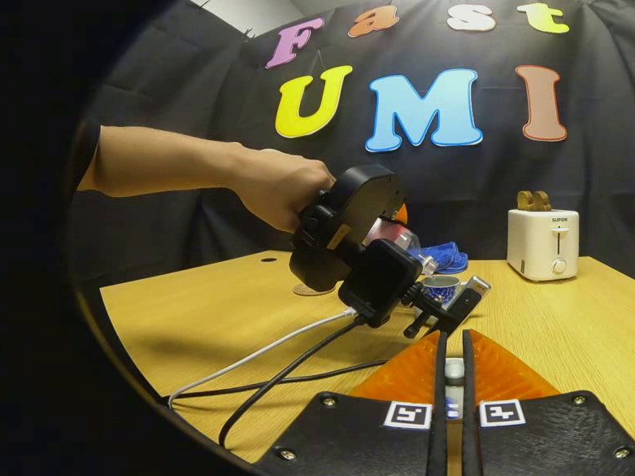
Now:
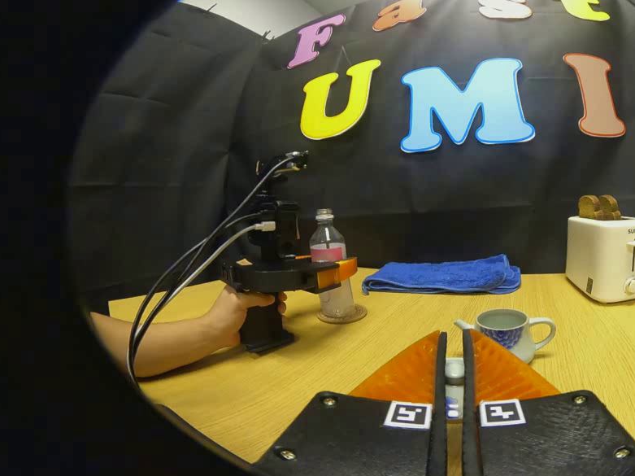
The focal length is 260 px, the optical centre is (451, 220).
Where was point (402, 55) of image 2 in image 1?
[372, 62]
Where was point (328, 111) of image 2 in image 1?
[302, 112]
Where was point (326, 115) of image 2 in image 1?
[299, 115]
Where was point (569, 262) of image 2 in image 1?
[509, 249]
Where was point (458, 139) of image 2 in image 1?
[416, 141]
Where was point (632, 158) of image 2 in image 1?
[572, 159]
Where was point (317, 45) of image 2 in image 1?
[295, 47]
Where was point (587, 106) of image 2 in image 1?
[532, 113]
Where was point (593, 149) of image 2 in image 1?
[537, 151]
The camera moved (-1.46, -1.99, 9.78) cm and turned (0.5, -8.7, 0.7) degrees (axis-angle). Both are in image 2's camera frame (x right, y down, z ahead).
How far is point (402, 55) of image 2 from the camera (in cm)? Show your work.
Same point in image 1: (372, 62)
Lens distortion: too large to triangulate
Estimated depth ≈ 66.9 cm
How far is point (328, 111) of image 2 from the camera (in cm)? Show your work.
Same point in image 1: (302, 112)
Lens distortion: too large to triangulate
Estimated depth ≈ 71.5 cm
